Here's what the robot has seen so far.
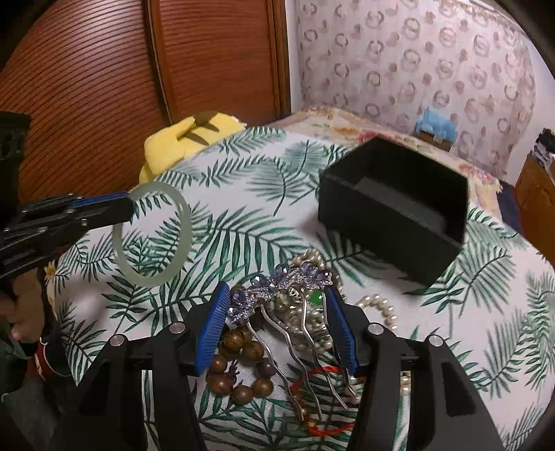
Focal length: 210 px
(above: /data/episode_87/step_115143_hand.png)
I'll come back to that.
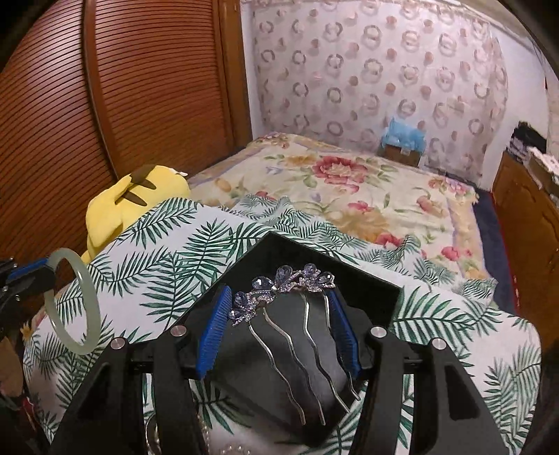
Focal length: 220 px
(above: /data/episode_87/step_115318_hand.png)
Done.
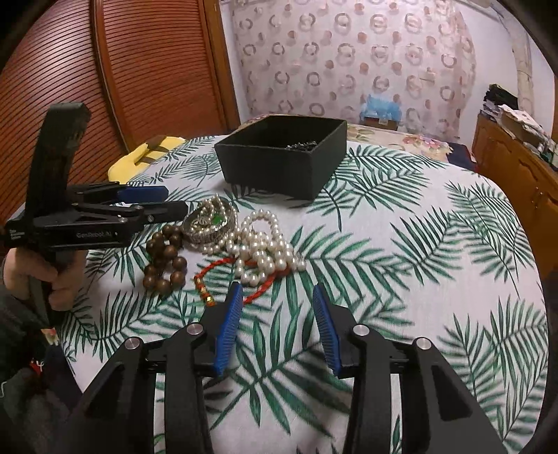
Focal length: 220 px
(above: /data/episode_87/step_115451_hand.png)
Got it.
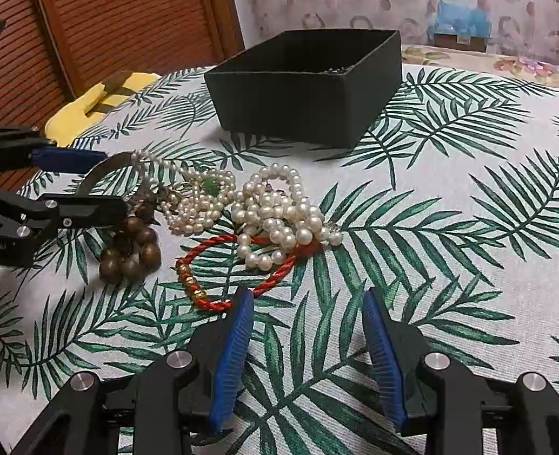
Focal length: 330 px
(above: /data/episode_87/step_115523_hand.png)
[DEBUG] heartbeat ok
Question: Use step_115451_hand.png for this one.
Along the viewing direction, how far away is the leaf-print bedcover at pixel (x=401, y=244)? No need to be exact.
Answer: 17 cm

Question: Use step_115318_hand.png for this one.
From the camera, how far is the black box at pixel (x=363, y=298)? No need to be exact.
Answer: 16 cm

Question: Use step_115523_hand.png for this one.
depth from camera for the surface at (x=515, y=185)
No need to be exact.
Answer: 17 cm

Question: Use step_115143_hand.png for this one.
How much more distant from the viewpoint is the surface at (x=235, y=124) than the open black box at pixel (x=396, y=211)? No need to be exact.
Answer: 50 cm

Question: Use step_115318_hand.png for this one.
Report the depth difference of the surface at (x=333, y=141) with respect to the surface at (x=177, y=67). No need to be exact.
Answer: 115 cm

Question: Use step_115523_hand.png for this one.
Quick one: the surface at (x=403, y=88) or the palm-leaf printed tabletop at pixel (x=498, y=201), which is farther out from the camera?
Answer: the surface at (x=403, y=88)

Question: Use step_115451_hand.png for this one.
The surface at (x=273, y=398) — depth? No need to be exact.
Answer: 10 cm

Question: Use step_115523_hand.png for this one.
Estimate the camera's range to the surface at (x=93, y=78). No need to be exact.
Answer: 84 cm

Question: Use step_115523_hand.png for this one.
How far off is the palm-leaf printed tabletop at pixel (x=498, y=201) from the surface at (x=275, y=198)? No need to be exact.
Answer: 13 cm

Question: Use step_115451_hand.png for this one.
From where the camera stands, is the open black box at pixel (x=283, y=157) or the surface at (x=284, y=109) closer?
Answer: the open black box at pixel (x=283, y=157)

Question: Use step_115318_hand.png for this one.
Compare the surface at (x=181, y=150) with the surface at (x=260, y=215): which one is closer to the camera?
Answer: the surface at (x=260, y=215)

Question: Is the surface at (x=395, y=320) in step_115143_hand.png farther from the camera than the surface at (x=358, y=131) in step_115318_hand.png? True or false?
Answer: false

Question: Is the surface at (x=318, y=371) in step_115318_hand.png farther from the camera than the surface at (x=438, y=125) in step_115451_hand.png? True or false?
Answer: false

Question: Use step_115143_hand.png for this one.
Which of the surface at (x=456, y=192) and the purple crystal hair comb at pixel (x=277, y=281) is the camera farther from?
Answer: the surface at (x=456, y=192)

